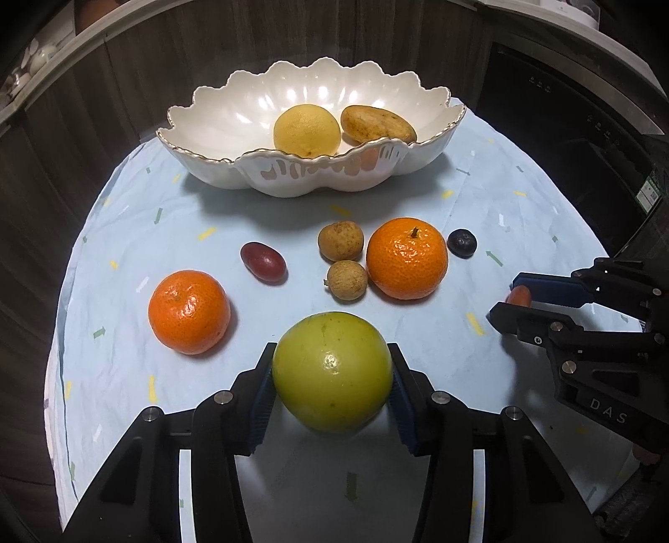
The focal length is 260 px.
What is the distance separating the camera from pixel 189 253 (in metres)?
0.162

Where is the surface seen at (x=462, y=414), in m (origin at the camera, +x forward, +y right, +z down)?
(0.065, 0.041, 0.041)

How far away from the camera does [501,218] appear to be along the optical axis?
182 millimetres

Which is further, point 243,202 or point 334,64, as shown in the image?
point 334,64

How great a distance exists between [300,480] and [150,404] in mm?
92

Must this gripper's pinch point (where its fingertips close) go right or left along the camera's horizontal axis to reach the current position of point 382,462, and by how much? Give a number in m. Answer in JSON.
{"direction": "right", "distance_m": 0.024}

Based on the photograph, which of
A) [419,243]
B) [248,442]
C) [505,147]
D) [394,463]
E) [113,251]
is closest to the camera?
[248,442]

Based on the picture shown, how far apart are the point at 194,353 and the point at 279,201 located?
4.95 inches

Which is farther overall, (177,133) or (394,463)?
(177,133)

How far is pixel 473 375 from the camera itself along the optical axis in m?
0.119

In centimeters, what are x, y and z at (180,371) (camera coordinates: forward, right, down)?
(12.0, -8.4, 4.9)

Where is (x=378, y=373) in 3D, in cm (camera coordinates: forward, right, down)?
(8.6, 1.7, 3.1)

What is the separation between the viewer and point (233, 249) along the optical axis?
6.46 inches

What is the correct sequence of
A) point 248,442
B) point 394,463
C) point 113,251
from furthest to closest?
1. point 113,251
2. point 394,463
3. point 248,442

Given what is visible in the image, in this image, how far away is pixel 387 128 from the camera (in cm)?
19.6

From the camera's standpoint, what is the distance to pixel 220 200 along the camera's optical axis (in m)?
0.190

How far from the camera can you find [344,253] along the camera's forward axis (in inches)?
5.85

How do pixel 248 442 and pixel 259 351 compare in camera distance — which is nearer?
pixel 248 442

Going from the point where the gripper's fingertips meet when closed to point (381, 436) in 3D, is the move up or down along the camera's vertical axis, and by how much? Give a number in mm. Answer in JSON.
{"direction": "down", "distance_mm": 38}

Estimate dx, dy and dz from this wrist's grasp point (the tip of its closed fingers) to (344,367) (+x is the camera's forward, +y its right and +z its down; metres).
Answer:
(-0.049, 0.005, -0.008)

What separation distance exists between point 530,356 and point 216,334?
18.4 cm

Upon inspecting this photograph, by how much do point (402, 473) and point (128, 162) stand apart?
432mm

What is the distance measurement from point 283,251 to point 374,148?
8.6cm

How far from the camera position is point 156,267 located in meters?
0.156

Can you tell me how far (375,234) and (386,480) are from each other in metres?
0.129

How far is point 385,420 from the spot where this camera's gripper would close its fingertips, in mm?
46

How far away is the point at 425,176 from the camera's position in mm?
208
